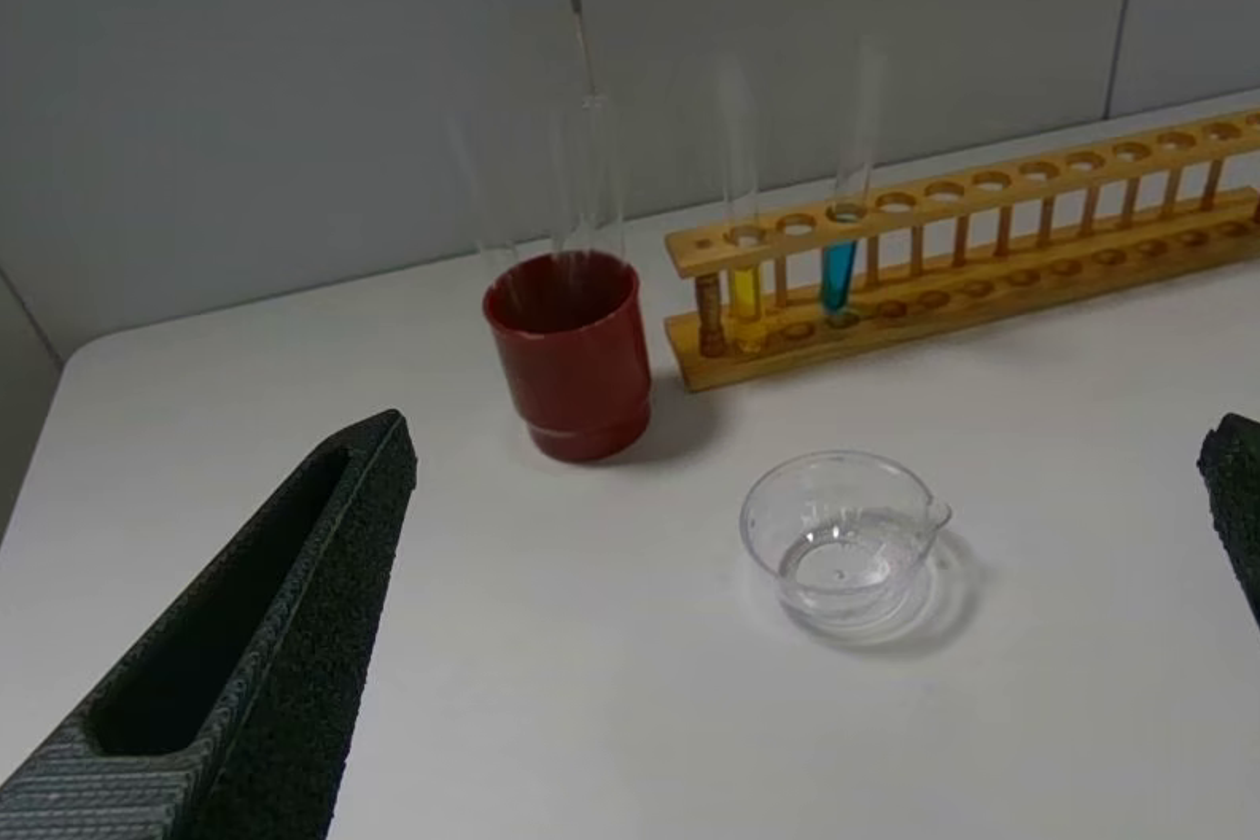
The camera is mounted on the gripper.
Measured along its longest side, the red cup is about 11.0 centimetres.
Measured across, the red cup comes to 7.3 centimetres.
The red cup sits 50.5 centimetres from the camera.
